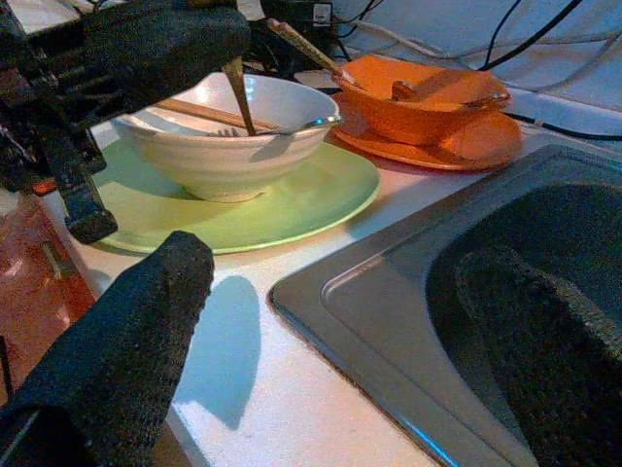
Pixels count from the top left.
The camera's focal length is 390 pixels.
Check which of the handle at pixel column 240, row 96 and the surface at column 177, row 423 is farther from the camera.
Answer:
the handle at pixel column 240, row 96
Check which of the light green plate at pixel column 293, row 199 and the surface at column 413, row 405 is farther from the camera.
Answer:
the light green plate at pixel column 293, row 199
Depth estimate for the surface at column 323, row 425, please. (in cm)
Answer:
15.4 cm
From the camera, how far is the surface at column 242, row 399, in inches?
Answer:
6.4 in
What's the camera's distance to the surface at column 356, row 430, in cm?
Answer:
15.2 cm
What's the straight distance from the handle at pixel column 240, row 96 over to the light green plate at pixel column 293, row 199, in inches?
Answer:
3.1 in
